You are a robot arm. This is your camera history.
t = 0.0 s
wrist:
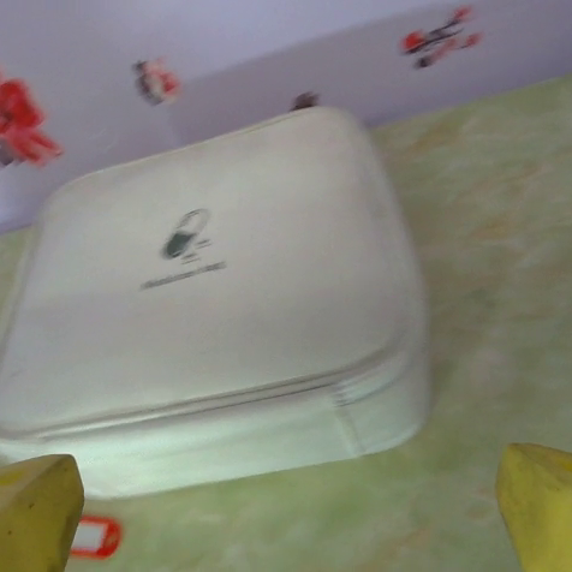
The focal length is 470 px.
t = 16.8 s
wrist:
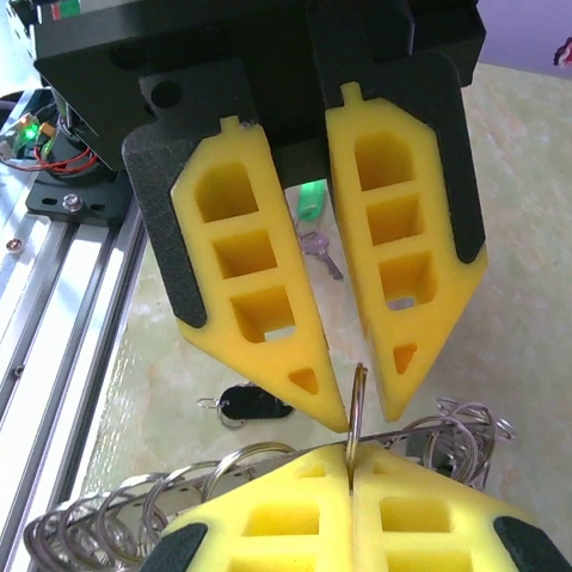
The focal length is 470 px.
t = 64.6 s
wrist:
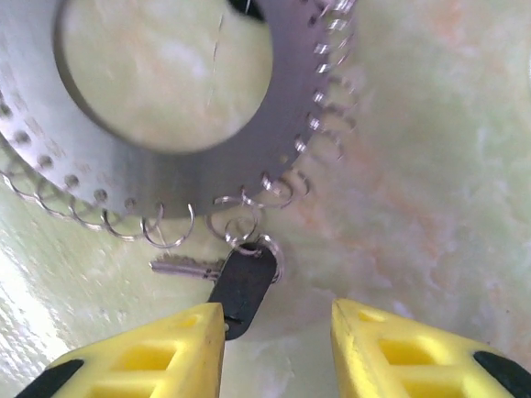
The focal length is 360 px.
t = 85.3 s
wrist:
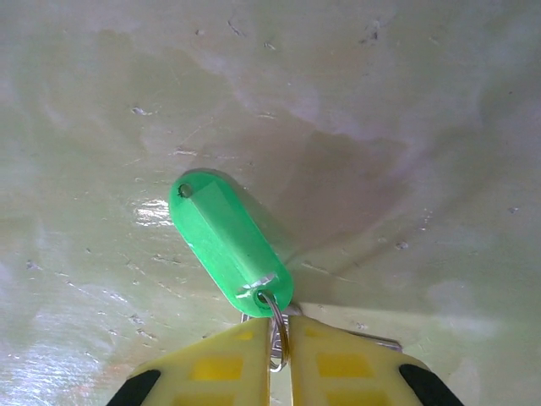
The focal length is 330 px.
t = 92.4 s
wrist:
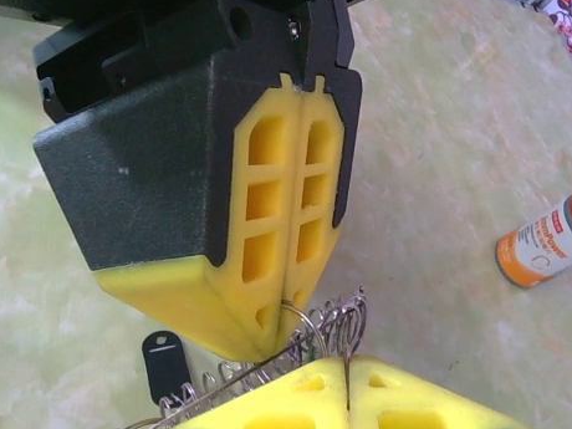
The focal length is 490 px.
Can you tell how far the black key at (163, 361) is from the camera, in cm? 27.5 cm
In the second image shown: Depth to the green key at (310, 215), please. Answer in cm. 39.5 cm
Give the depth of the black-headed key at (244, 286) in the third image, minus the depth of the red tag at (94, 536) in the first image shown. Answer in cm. -14.1 cm
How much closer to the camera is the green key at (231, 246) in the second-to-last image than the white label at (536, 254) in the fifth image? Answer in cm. 30.9 cm
